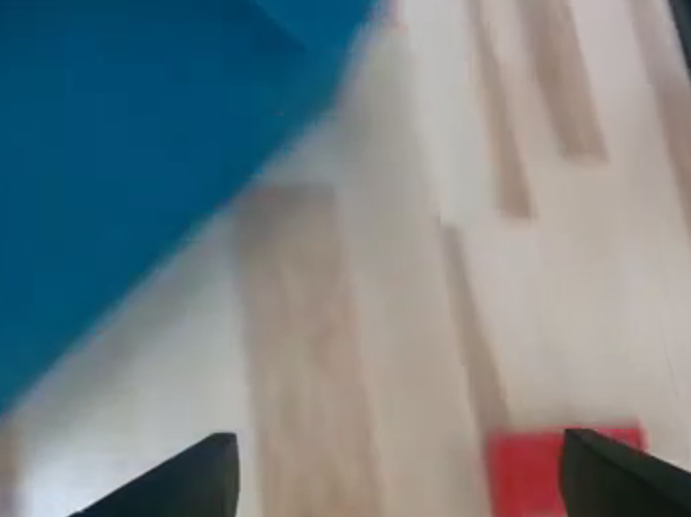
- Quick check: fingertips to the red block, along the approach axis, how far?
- 137 millimeters along the approach axis.
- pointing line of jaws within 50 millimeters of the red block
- No
